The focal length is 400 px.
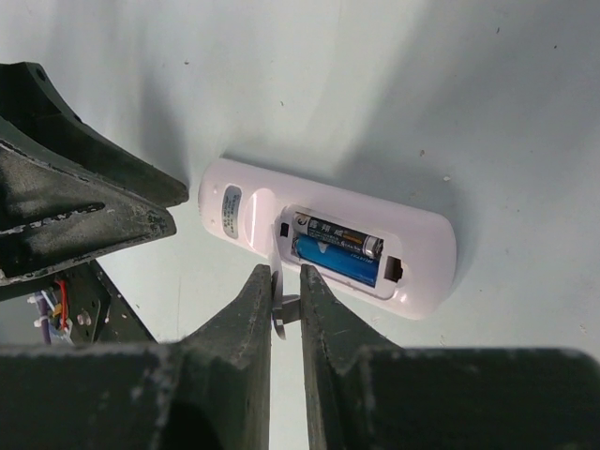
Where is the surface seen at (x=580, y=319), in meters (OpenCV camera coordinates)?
(0.097, 0.033, 0.141)

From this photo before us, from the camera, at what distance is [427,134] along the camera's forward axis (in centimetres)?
16.3

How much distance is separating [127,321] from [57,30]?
25.5 cm

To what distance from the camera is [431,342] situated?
0.577 ft

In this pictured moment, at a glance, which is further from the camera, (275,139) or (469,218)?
(275,139)

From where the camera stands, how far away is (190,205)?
0.263 meters

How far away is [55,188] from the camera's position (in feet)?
0.609

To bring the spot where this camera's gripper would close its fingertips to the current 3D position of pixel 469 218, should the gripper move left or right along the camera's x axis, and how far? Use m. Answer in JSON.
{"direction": "right", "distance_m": 0.070}

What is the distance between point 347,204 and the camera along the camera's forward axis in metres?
0.174

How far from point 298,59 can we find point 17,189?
145 millimetres

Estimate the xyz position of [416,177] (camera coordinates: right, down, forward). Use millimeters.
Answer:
(48, -20, 168)

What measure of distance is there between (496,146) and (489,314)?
0.065 m

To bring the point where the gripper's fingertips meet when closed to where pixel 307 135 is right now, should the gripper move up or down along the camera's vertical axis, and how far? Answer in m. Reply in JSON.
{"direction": "up", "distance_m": 0.061}

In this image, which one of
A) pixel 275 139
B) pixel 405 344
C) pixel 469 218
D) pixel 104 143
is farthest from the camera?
pixel 104 143

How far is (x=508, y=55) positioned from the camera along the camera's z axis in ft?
0.464

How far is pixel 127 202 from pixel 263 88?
9.0cm

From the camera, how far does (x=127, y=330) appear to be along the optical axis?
0.340 metres

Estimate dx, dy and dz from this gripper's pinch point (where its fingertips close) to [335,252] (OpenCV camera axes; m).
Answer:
(0.020, -0.006, 0.026)

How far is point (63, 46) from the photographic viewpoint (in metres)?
0.334

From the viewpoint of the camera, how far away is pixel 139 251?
31.2 cm

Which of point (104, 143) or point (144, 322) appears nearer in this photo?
point (104, 143)

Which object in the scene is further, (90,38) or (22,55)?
(22,55)

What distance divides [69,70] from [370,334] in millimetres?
359

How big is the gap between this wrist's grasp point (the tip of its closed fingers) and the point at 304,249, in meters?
0.037

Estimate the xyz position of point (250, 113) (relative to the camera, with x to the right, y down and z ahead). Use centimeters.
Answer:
(-2.7, -6.0, 21.8)

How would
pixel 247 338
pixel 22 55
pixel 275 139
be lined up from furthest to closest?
pixel 22 55 > pixel 275 139 > pixel 247 338

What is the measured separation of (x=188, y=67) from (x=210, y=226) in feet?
0.326
